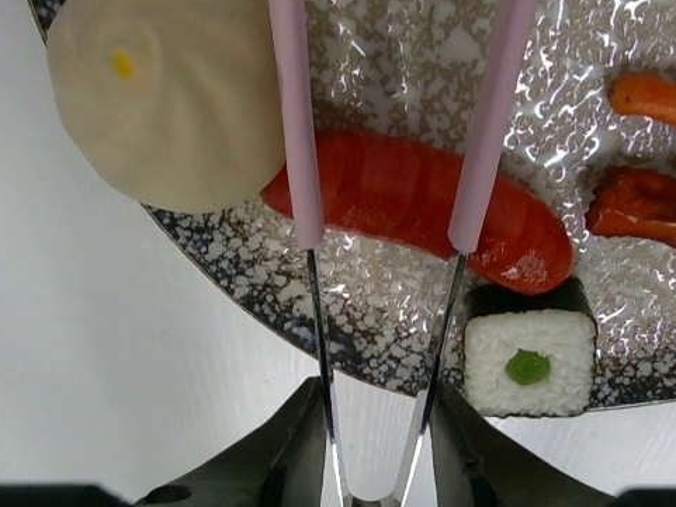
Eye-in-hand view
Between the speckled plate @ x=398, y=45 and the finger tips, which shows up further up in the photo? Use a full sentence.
In the photo, the speckled plate @ x=398, y=45 appears further up.
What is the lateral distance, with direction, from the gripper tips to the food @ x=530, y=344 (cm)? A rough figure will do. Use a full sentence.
The side offset from the fingertips to the food @ x=530, y=344 works out to 5 cm right.
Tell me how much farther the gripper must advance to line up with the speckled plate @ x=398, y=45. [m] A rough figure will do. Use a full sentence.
Moving straight along its axis, the tool tip reaches the level of the speckled plate @ x=398, y=45 after 0.06 m.
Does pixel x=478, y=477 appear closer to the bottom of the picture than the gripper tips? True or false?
True.
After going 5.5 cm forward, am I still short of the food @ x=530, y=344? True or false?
False.
